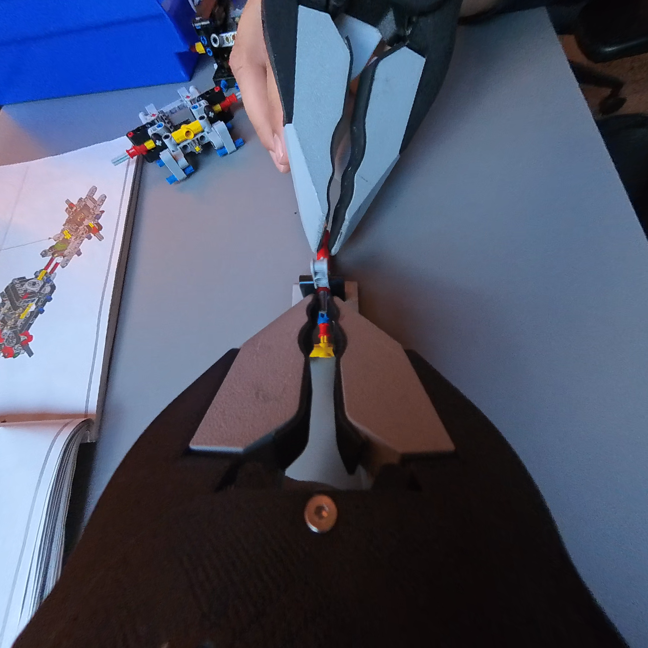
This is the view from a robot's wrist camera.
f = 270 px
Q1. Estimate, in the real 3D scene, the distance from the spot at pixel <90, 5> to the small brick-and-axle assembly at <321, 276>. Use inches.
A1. From the spot at pixel <90, 5> to the small brick-and-axle assembly at <321, 276> it is 12.4 in.

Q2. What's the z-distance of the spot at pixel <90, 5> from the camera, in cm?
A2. The spot at pixel <90, 5> has a depth from the camera of 22.3 cm.

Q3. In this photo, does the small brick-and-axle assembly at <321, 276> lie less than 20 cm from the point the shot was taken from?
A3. yep

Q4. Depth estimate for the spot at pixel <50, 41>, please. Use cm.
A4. The spot at pixel <50, 41> lies at roughly 25.4 cm from the camera.

